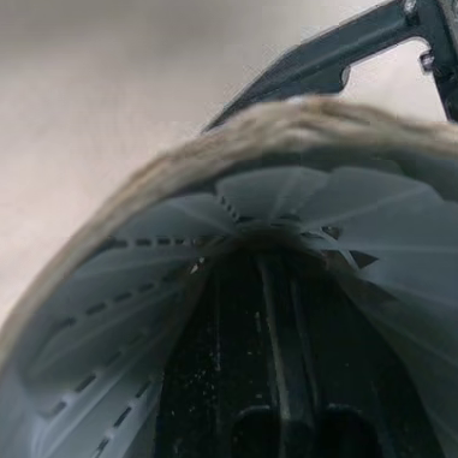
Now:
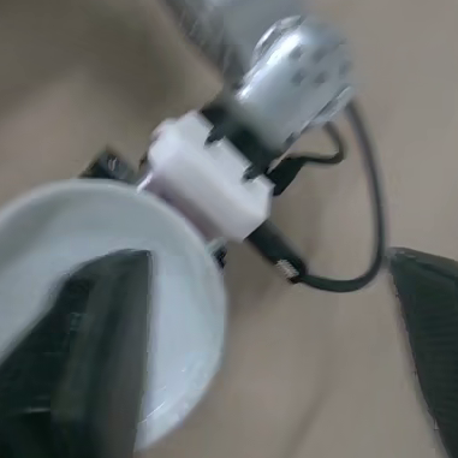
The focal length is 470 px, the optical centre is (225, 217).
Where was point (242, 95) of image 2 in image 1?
moved
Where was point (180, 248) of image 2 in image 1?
moved
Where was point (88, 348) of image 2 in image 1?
on the gripper
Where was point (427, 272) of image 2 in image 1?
on the gripper
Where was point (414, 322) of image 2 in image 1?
on the gripper
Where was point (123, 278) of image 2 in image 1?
on the gripper
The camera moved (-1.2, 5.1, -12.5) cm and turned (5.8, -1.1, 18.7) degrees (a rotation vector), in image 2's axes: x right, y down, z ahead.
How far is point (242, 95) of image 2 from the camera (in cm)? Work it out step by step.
Same point in image 1: it moved, so can't triangulate
Depth by eye: about 21.9 cm
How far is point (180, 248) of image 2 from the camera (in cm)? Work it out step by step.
Same point in image 1: it moved, so can't triangulate
Depth by eye: about 11.7 cm
